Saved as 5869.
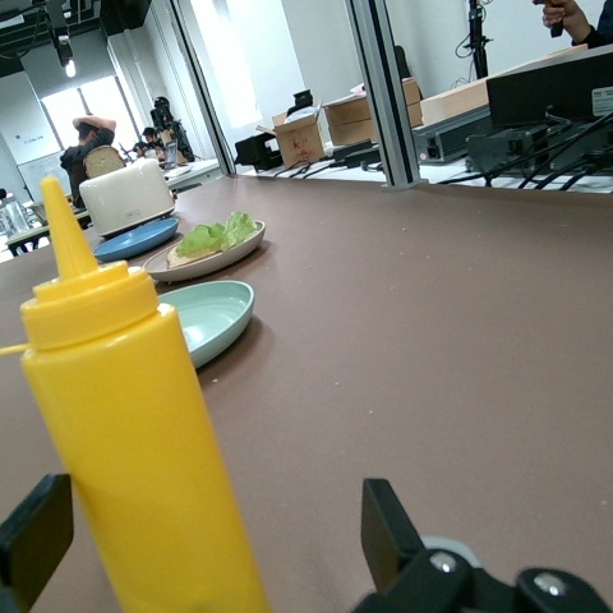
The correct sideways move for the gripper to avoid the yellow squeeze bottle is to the right.
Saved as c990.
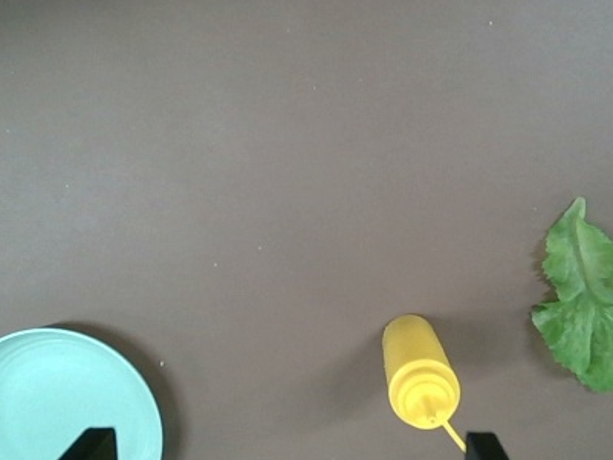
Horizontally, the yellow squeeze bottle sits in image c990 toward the right.
